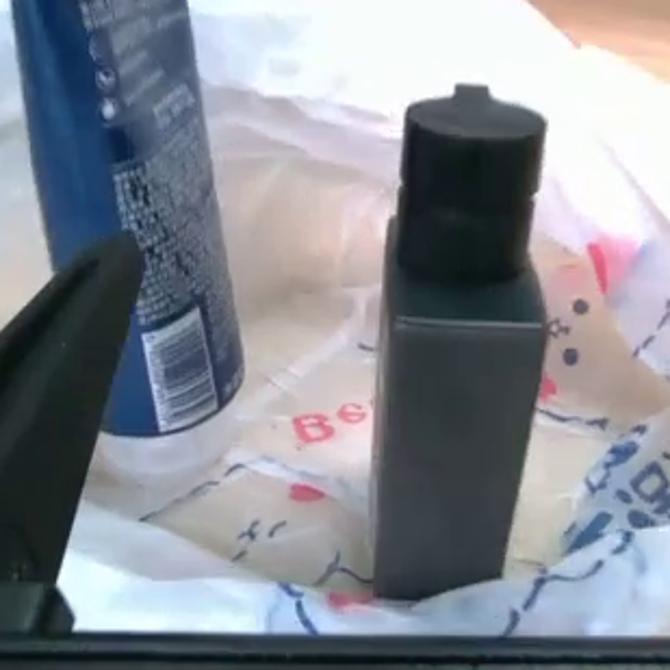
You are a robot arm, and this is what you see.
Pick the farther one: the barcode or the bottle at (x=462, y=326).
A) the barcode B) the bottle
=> A
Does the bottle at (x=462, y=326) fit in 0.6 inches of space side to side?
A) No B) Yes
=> A
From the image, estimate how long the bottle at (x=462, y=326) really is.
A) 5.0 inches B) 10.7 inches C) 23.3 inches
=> A
